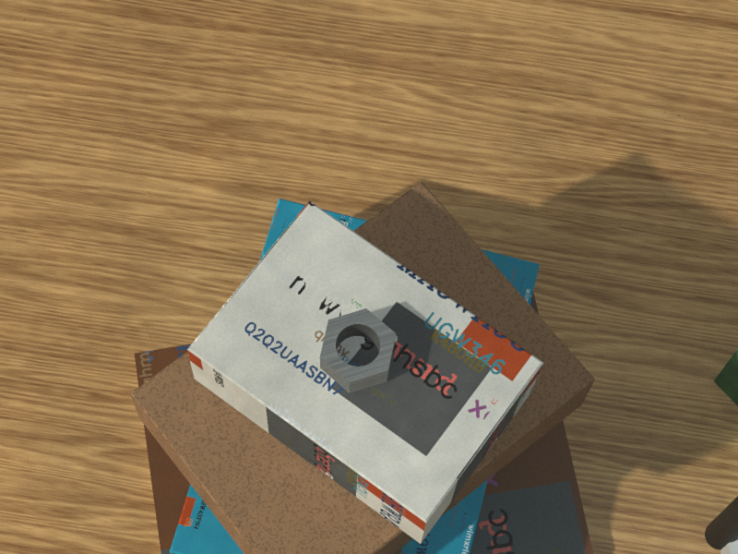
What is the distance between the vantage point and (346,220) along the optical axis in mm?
718

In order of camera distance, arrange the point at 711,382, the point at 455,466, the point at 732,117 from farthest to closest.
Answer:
the point at 732,117
the point at 711,382
the point at 455,466

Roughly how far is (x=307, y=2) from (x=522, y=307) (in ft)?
0.804

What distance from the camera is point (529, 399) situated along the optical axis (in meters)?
0.652

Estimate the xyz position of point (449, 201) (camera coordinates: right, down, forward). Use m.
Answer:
(0.039, -0.037, 0.795)

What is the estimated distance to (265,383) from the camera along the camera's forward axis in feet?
2.005

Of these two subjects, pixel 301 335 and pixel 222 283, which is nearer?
pixel 301 335

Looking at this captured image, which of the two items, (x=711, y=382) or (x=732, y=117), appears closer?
(x=711, y=382)

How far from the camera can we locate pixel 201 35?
2.706 ft

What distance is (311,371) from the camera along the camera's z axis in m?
0.613

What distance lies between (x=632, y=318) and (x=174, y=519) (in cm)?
23.5

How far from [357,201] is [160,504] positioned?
176mm

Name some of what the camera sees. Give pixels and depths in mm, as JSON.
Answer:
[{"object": "box", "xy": [381, 426], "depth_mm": 606}]

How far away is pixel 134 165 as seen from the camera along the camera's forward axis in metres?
0.798

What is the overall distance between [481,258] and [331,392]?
0.329 feet

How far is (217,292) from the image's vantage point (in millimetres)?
775

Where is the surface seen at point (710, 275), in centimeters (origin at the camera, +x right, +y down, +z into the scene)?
(16.4, -0.1, 78.5)

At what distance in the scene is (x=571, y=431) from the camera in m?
0.755
